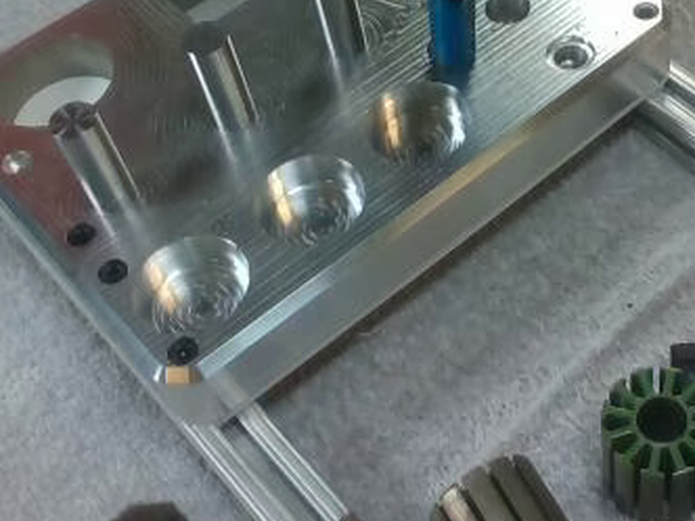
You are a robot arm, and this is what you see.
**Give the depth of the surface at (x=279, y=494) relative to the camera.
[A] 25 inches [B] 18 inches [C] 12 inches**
B

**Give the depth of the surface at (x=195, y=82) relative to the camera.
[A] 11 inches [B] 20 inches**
B

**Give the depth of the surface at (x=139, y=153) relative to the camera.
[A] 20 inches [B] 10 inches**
A

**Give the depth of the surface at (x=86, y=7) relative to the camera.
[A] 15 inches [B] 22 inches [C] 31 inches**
B

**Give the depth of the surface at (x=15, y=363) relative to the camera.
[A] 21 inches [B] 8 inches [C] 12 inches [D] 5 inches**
A

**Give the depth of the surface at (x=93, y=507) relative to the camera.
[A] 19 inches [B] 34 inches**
A

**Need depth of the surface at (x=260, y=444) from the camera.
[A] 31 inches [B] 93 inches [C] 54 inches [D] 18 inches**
D

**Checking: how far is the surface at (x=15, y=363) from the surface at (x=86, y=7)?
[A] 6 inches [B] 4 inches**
A

